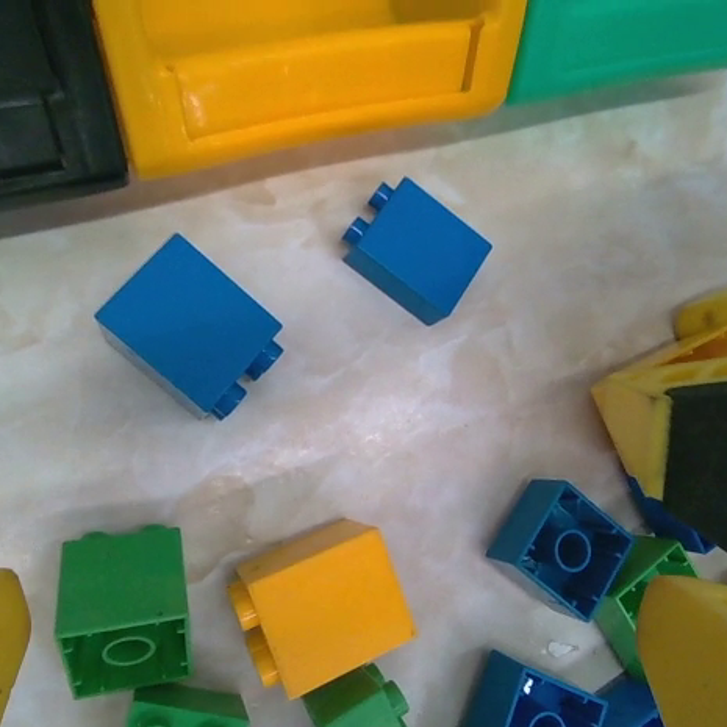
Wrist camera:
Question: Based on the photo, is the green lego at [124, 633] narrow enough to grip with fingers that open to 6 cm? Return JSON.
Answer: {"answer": true}

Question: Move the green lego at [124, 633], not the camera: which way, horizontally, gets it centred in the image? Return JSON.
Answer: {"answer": "right"}

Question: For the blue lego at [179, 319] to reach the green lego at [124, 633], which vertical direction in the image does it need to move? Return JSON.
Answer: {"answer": "down"}

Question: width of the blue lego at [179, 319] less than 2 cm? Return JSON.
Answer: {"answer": false}

